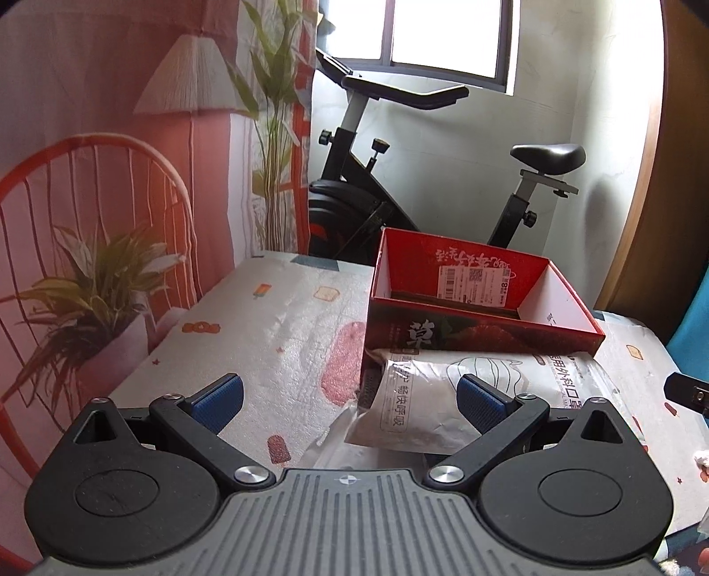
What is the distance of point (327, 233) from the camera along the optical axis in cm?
108.5

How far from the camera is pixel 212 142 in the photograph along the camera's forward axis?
46.0 centimetres

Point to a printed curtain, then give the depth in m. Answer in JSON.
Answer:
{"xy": [111, 200], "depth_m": 0.294}

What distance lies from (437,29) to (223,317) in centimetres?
136.7

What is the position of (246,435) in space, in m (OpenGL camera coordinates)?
(-0.112, -0.150, -0.326)

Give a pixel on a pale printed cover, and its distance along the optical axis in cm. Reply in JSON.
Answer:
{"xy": [284, 319], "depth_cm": 51.1}

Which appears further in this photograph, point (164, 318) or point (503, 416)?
point (164, 318)

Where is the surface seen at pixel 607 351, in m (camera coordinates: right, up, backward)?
(0.501, -0.104, -0.492)

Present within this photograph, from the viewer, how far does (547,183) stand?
83.8 cm

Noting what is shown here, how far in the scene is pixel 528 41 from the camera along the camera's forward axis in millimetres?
820

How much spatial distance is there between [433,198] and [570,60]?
0.844 m

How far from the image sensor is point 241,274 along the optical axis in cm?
62.2

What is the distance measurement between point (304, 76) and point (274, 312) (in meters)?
0.605

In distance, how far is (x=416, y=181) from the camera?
1215mm

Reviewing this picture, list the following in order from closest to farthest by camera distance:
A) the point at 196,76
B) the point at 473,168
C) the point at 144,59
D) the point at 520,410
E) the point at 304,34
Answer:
the point at 520,410 → the point at 144,59 → the point at 196,76 → the point at 304,34 → the point at 473,168

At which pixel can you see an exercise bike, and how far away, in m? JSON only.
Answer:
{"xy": [377, 186], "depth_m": 0.993}

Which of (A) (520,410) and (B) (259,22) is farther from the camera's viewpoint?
(B) (259,22)

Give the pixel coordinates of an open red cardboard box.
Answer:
(483, 306)

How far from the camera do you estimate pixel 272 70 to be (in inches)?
21.72

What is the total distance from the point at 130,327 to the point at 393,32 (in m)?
1.393

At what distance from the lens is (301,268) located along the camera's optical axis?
662 millimetres
